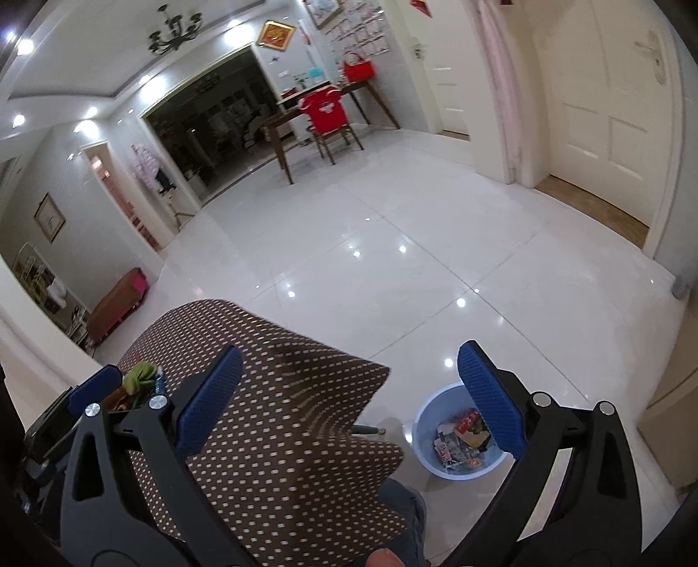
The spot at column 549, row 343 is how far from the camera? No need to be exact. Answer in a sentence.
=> The camera is separated from the spot at column 549, row 343 by 74 cm.
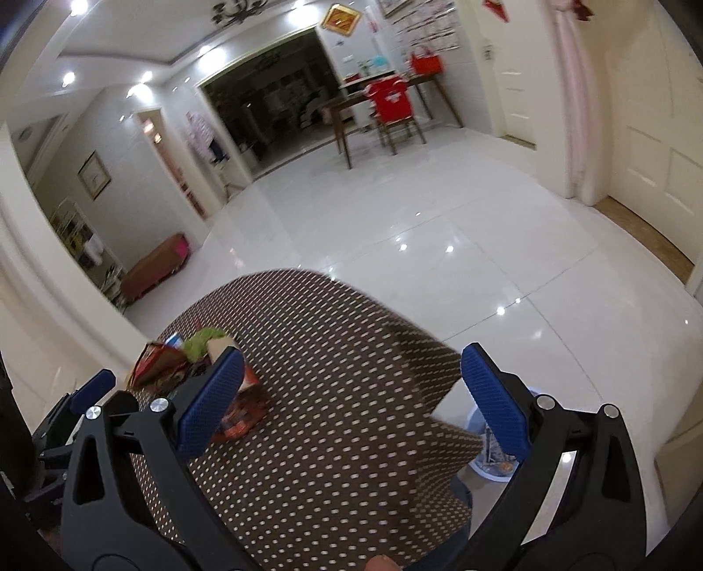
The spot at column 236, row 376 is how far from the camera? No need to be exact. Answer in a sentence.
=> The camera is separated from the spot at column 236, row 376 by 10 cm.
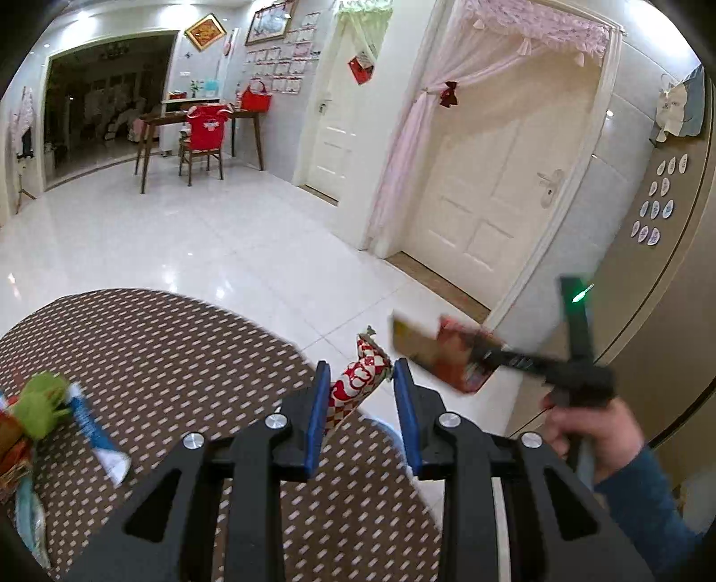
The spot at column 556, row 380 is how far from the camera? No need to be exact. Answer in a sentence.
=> The camera is separated from the spot at column 556, row 380 by 18 cm.
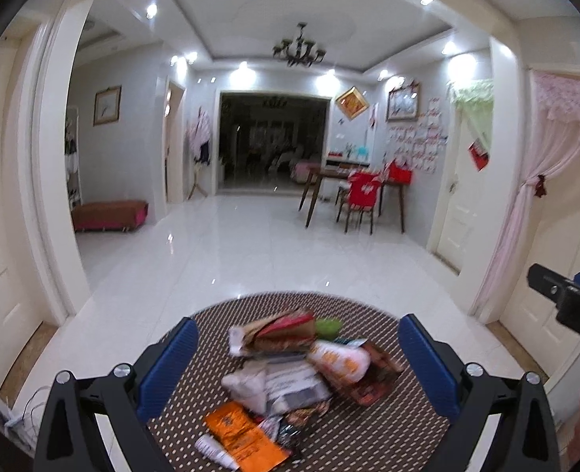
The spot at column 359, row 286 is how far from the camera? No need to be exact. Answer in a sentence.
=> The camera is separated from the spot at column 359, row 286 by 191 cm.
